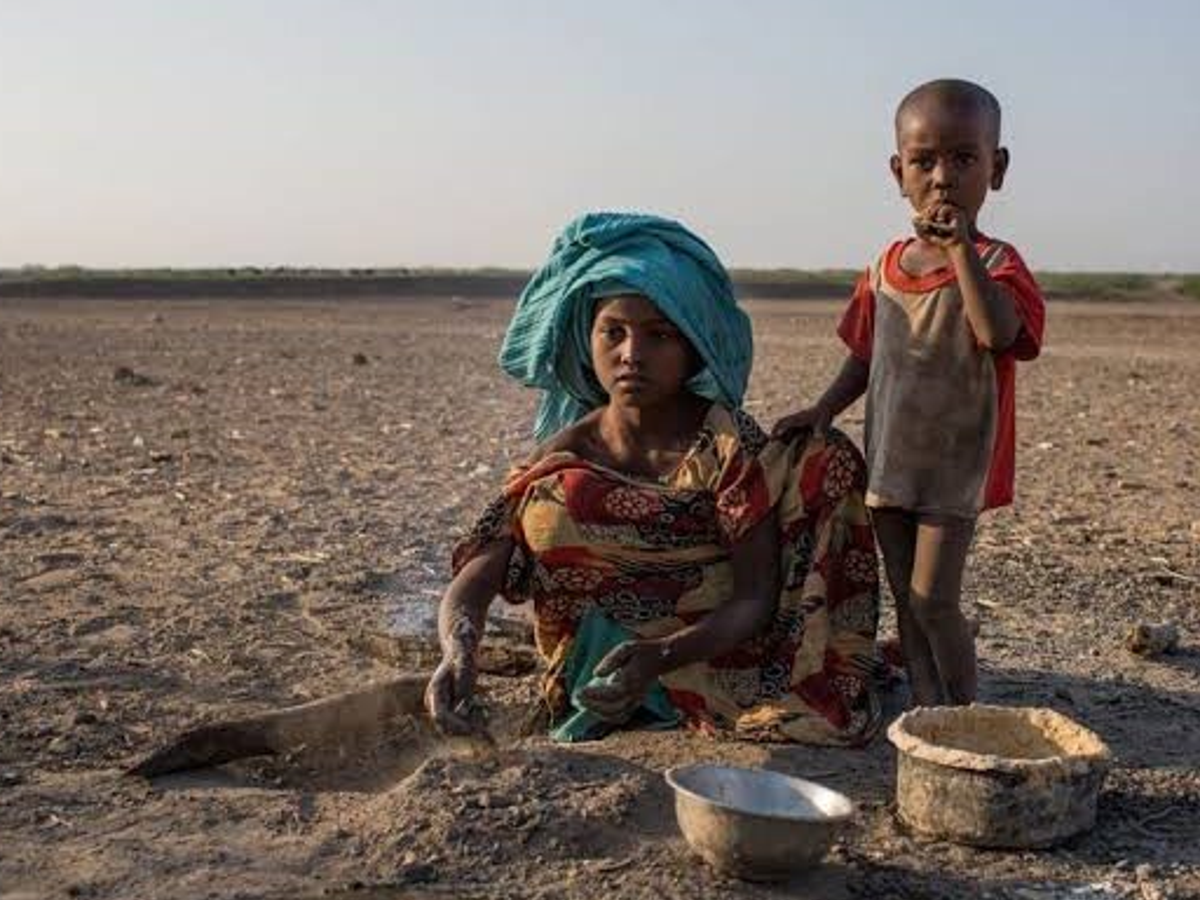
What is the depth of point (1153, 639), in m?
4.855
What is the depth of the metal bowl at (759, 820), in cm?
294.3
